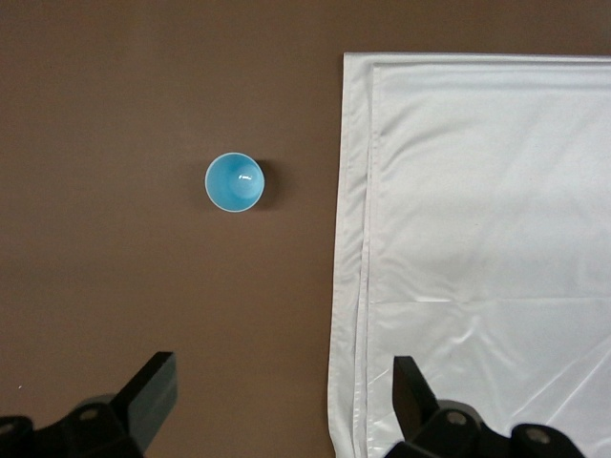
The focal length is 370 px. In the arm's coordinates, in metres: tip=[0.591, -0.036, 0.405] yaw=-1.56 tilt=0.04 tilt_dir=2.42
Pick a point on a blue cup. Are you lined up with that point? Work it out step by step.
Blue cup: at (235, 181)
Going straight down, the gripper lands at: (309, 242)
Offset right in the image ≈ -0.110 m
Offset up in the image ≈ 0.094 m
Image right, in the arm's axes = (cos(yaw), sin(yaw)) = (cos(-1.56), sin(-1.56)) = (0.011, -1.000)
Image up, in the arm's axes = (-sin(yaw), cos(yaw)) = (1.000, 0.011)
Move = offset right · image right + offset up · image up = -0.110 · (0.011, -1.000) + 0.094 · (1.000, 0.011) = (0.093, 0.111) m
New position = tip + move = (0.591, -0.036) + (0.093, 0.111) = (0.684, 0.075) m
Distance to move = √(0.093² + 0.111²) = 0.145 m
Lined up (within 0.02 m)? 0.145 ≥ 0.02, so no
